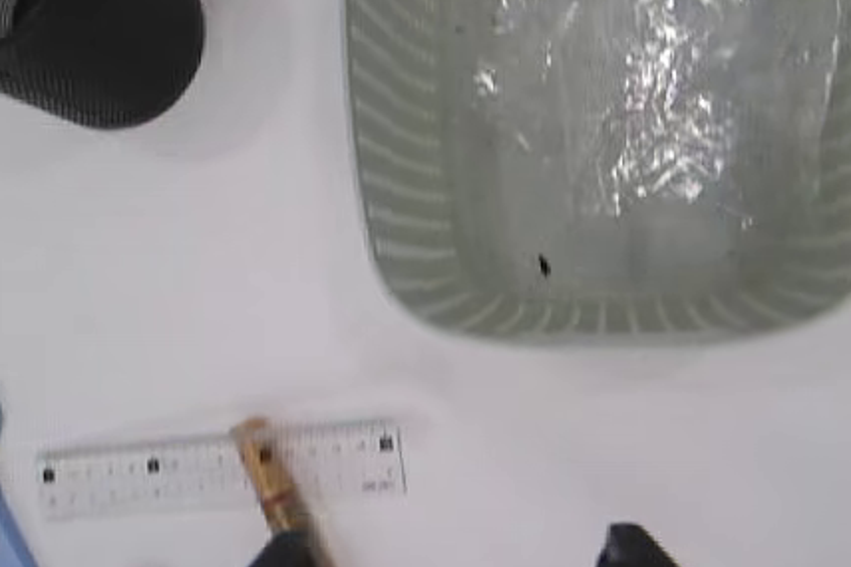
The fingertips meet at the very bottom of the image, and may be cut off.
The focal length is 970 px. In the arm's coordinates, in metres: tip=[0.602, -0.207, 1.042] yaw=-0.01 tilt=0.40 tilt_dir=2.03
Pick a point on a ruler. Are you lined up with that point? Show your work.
Ruler: pixel (333, 458)
Where the gripper would land: (564, 370)
Gap right in the picture ≈ -0.085 m
Gap up in the picture ≈ -0.032 m
Picture right, in the arm's axes = (cos(yaw), sin(yaw)) = (cos(-0.01), sin(-0.01)) = (1.000, -0.010)
Picture up, in the arm's axes = (-sin(yaw), cos(yaw)) = (0.010, 1.000)
Move = gap right × picture right + gap up × picture up = -0.085 × (1.000, -0.010) + (-0.032) × (0.010, 1.000) = (-0.085, -0.031) m
New position = tip + move = (0.602, -0.207) + (-0.085, -0.031) = (0.517, -0.238) m
Distance to move = √((-0.085)² + (-0.031)²) = 0.090 m
Lined up (within 0.02 m)? 0.090 ≥ 0.02, so no
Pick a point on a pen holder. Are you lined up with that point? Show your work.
Pen holder: pixel (50, 8)
Where the gripper would land: (564, 370)
Gap right in the picture ≈ -0.148 m
Gap up in the picture ≈ 0.117 m
Picture right, in the arm's axes = (cos(yaw), sin(yaw)) = (cos(-0.01), sin(-0.01)) = (1.000, -0.010)
Picture up, in the arm's axes = (-sin(yaw), cos(yaw)) = (0.010, 1.000)
Move = gap right × picture right + gap up × picture up = -0.148 × (1.000, -0.010) + 0.117 × (0.010, 1.000) = (-0.147, 0.118) m
New position = tip + move = (0.602, -0.207) + (-0.147, 0.118) = (0.455, -0.089) m
Distance to move = √((-0.147)² + 0.118²) = 0.189 m
Lined up (within 0.02 m)? 0.189 ≥ 0.02, so no
